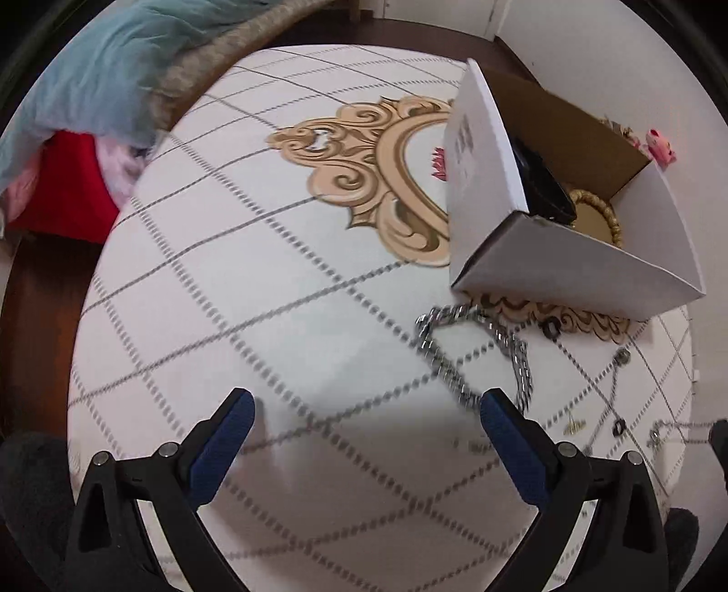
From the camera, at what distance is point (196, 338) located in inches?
4.95

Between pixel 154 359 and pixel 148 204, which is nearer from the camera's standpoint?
pixel 154 359

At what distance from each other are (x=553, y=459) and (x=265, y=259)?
15.3 cm

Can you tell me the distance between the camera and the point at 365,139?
0.17m

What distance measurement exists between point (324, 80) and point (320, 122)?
76 mm

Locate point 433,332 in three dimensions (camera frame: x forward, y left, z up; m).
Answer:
(0.134, -0.033, -0.011)

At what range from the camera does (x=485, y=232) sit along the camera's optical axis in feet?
0.32

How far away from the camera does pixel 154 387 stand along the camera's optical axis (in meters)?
0.12

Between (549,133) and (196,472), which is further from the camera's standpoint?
(549,133)

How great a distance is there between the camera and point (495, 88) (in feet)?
0.39

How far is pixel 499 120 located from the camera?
3.36 inches

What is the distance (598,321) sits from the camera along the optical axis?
0.463ft

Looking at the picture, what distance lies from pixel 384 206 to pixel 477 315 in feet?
0.26

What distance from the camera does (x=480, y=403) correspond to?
0.409 ft

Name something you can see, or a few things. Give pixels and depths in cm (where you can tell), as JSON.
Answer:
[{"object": "chunky silver curb-link bracelet", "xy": [478, 355]}, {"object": "open white cardboard box", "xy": [568, 269], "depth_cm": 9.5}]

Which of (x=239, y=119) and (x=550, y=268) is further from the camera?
(x=239, y=119)

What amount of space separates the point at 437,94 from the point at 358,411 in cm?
26.5

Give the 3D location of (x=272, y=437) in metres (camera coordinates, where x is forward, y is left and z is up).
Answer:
(0.116, 0.044, -0.060)
